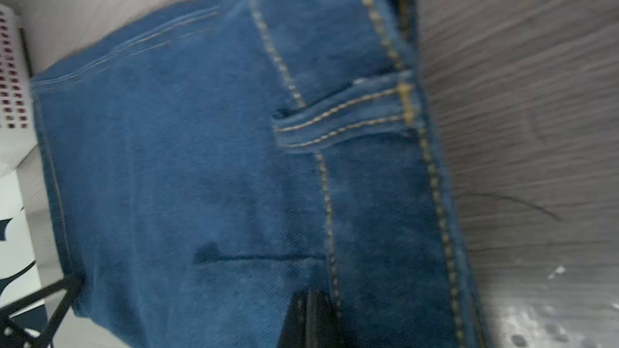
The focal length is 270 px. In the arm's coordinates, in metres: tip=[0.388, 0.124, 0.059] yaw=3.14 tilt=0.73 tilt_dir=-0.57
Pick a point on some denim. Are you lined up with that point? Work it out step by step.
Denim: pixel (209, 134)
Going straight down, the gripper lands at: (362, 254)
Offset right in the picture ≈ -0.065 m
Offset up in the picture ≈ 0.053 m
Picture right, in the arm's axes = (cos(yaw), sin(yaw)) = (cos(3.14), sin(3.14)) = (-1.000, 0.002)
Picture up, in the arm's axes = (-sin(yaw), cos(yaw)) = (-0.002, -1.000)
Move = offset right · picture right + offset up · picture up = -0.065 · (-1.000, 0.002) + 0.053 · (-0.002, -1.000) = (0.065, -0.053) m
Target = tip + move = (0.388, 0.124) + (0.065, -0.053) = (0.453, 0.071) m
Length of the move = √(0.065² + (-0.053)²) = 0.084 m
Lined up (within 0.02 m)? 0.084 ≥ 0.02, so no
